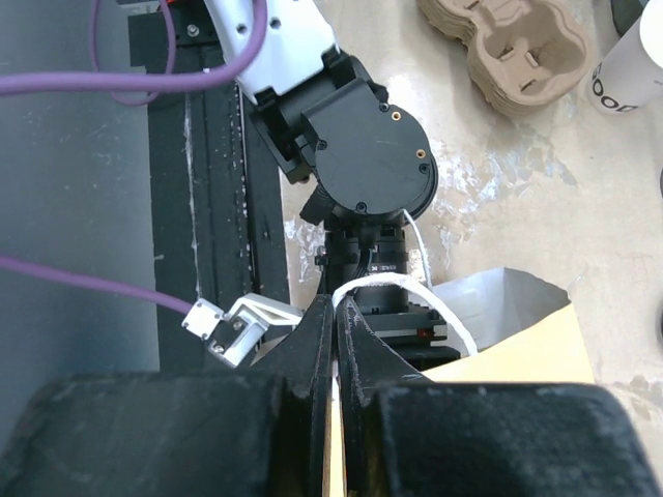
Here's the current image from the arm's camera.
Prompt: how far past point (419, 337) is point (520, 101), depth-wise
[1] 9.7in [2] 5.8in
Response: 2

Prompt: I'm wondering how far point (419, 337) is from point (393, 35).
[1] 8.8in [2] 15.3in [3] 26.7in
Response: 2

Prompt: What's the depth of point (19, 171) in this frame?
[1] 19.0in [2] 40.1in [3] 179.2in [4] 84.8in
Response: 1

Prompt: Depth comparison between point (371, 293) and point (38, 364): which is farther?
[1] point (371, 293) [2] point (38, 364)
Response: 2

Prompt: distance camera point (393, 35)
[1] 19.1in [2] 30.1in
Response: 1

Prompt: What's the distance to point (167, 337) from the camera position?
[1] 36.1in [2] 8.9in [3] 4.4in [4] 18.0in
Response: 4

